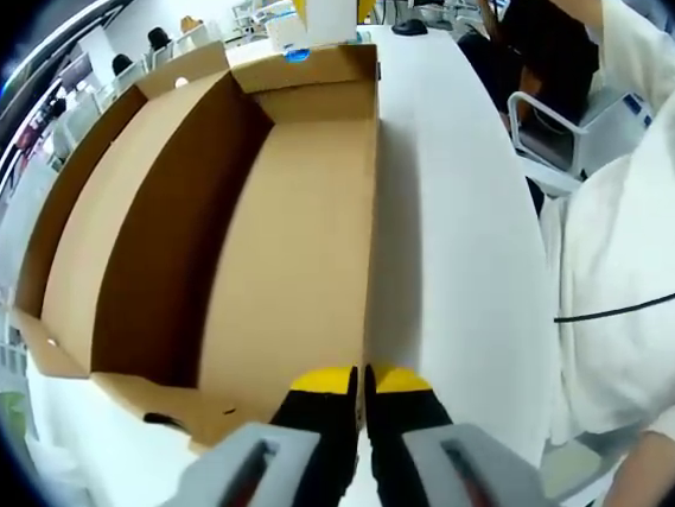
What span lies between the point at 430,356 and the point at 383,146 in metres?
0.20

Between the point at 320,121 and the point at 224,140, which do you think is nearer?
the point at 224,140

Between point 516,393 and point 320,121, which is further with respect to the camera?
point 320,121

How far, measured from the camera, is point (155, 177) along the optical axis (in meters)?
0.14

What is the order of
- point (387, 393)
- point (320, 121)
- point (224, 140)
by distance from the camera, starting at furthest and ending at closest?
point (320, 121) → point (224, 140) → point (387, 393)

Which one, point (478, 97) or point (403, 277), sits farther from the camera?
point (478, 97)

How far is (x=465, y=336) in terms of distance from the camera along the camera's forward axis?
15.9 centimetres

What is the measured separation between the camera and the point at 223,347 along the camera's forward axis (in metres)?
0.17

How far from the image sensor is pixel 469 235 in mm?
191

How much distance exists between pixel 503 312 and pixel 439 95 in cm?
29.4

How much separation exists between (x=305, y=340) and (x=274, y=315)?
1.20 inches

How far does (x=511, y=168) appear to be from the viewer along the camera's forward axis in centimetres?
21.4

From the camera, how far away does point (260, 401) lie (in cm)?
15.2

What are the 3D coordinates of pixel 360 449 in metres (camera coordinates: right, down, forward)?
(0.013, 0.135, 0.134)

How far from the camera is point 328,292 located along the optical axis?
0.594 ft

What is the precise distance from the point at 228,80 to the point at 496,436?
0.39m

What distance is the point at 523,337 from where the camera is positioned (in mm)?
148

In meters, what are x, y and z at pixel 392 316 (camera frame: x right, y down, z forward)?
(0.039, 0.045, 0.174)

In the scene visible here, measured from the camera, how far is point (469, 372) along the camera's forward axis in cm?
14.7

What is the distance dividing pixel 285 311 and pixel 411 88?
0.33 meters

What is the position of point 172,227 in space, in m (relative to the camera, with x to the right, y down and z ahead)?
(-0.131, -0.021, 0.167)

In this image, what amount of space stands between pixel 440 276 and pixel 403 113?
209 millimetres

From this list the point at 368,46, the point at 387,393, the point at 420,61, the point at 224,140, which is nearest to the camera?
the point at 387,393
